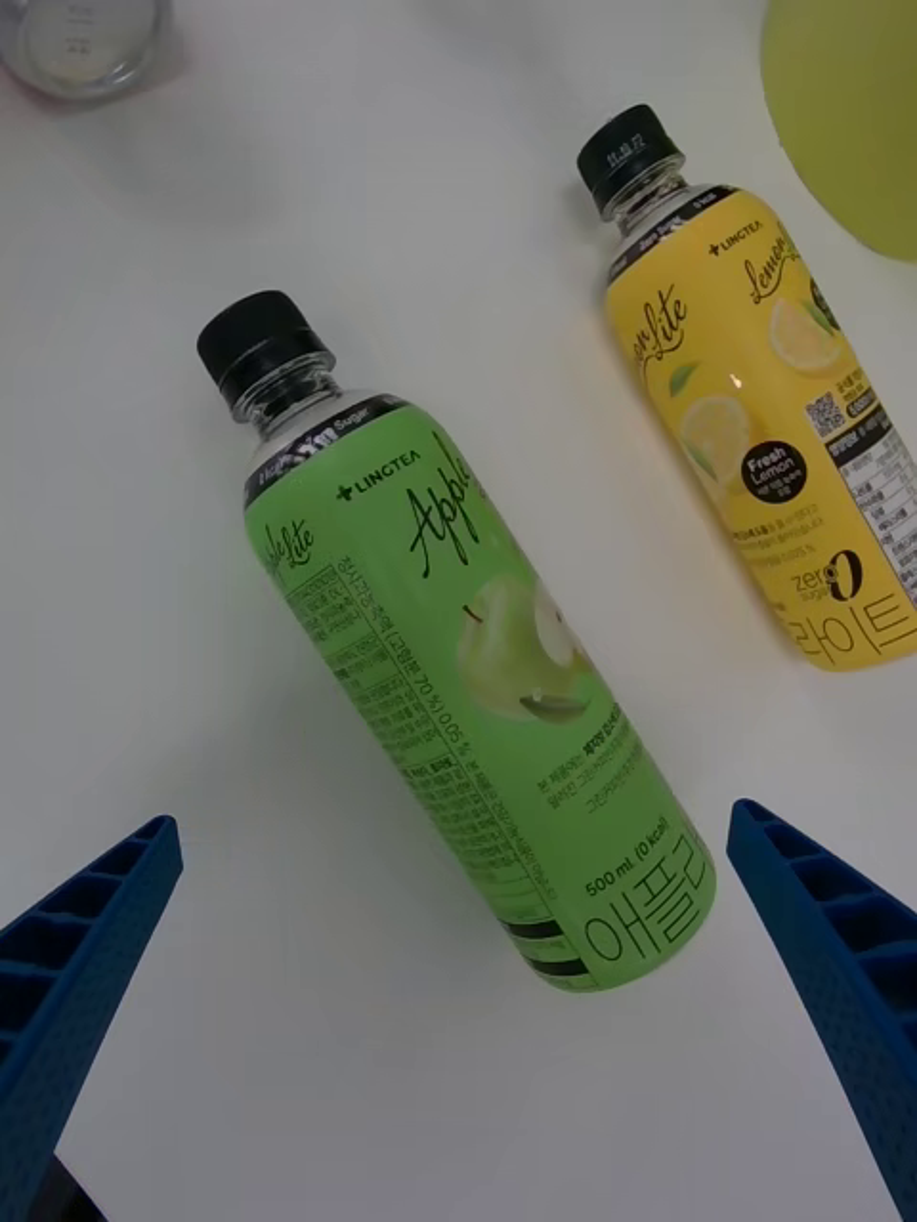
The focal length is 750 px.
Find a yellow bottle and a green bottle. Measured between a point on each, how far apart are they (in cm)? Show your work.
Yellow bottle: at (715, 312), depth ≈ 23.7 cm
Green bottle: at (377, 531), depth ≈ 18.0 cm
Difference in the image plane ≈ 12.7 cm
Depth difference = 23.7 - 18.0 = 5.7 cm
Distance = √(difference in the image plane² + depth difference²) = √(12.7² + 5.7²) = 13.9 cm
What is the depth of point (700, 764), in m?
0.28
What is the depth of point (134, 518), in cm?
21.9
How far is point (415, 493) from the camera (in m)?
0.18
